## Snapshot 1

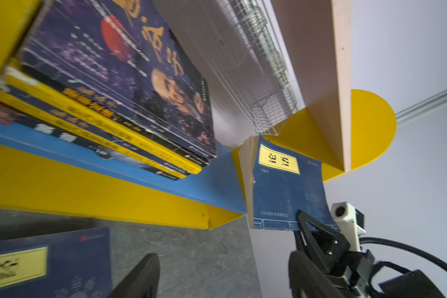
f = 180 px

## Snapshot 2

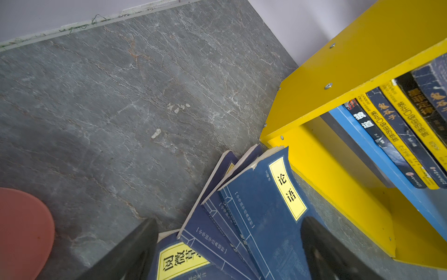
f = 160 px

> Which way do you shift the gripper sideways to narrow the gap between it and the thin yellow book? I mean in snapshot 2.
right
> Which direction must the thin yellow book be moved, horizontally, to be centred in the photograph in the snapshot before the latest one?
right
